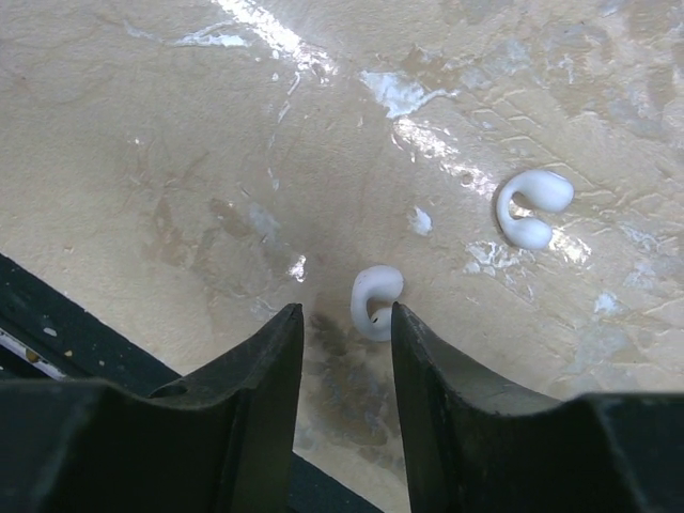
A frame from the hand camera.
- Where along the depth axis is pixel (250, 497), counting from the camera?
[1] 0.019m
[2] 0.038m
[3] 0.148m
[4] 0.075m
- 4
- Under 0.1m from the camera, pixel (492, 150)?
[1] Yes
[2] No
- 2
- What depth would a depth sensor at the camera report for pixel (280, 59)?
[1] 0.100m
[2] 0.152m
- 2
- Depth reading at pixel (343, 371)?
[1] 0.168m
[2] 0.347m
- 1
- From the viewpoint of this shot, is pixel (310, 350) under 0.1m away?
[1] No
[2] Yes
- 1
- i need the depth for pixel (467, 136)
[1] 0.069m
[2] 0.014m
[3] 0.031m
[4] 0.152m
- 4
- Estimate the distance between the camera and pixel (244, 316).
[1] 1.058m
[2] 0.572m
[3] 0.309m
[4] 0.167m
- 4
